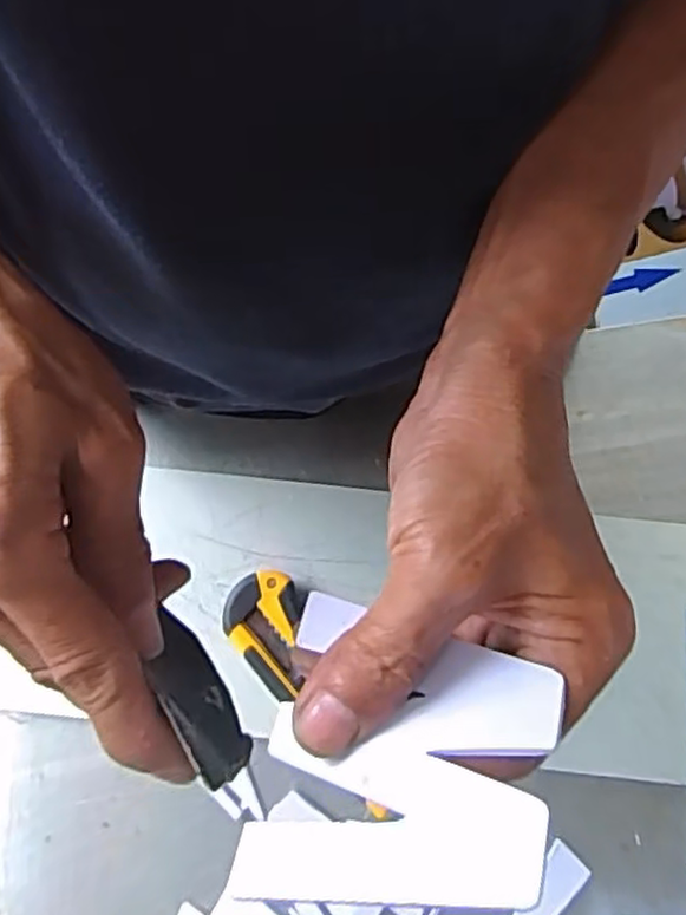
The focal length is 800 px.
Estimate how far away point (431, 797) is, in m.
0.22
